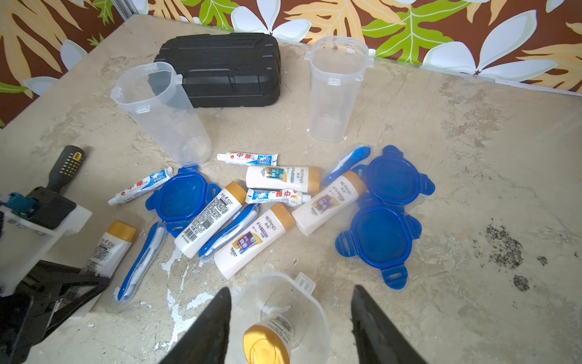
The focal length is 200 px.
[request] Looking at this picture, how long is the white bottle seen at [346, 188]?
[reply] About 4.7 inches.
[request] Tell me how far into the scene the white bottle seen at [346, 188] sits, measured from the camera.
[reply] About 12.3 inches.
